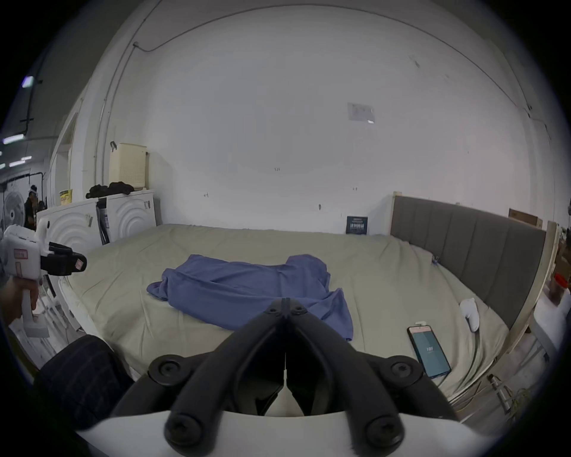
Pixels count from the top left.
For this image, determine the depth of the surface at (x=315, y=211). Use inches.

51.3

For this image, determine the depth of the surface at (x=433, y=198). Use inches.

44.3

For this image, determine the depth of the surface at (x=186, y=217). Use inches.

57.6

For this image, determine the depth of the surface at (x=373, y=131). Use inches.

42.8

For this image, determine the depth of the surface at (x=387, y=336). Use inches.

12.0

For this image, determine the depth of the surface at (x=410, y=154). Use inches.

42.4

